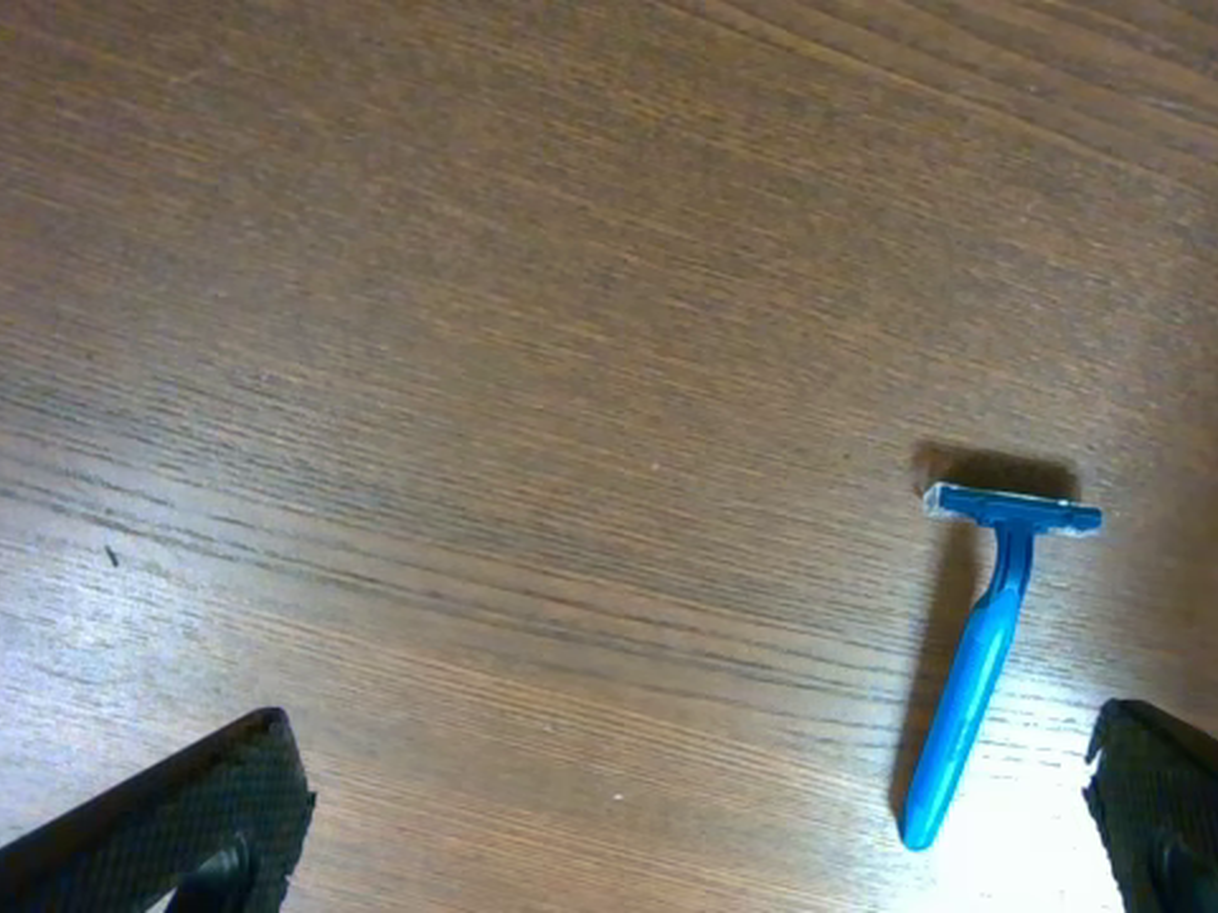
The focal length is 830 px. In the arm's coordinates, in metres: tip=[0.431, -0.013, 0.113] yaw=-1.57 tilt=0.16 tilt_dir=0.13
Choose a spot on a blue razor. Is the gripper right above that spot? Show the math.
Blue razor: at (1018, 516)
Where the gripper would land: (715, 449)
Gap right in the picture ≈ 0.075 m
Gap up in the picture ≈ -0.013 m
Picture right, in the arm's axes = (cos(yaw), sin(yaw)) = (cos(-1.57), sin(-1.57)) = (0.001, -1.000)
Picture up, in the arm's axes = (-sin(yaw), cos(yaw)) = (1.000, 0.001)
Move = gap right × picture right + gap up × picture up = 0.075 × (0.001, -1.000) + (-0.013) × (1.000, 0.001) = (-0.013, -0.075) m
Goal = tip + move = (0.431, -0.013) + (-0.013, -0.075) = (0.418, -0.088) m
Distance to move = √((-0.013)² + (-0.075)²) = 0.076 m
Lined up (within 0.02 m)? 0.076 ≥ 0.02, so no
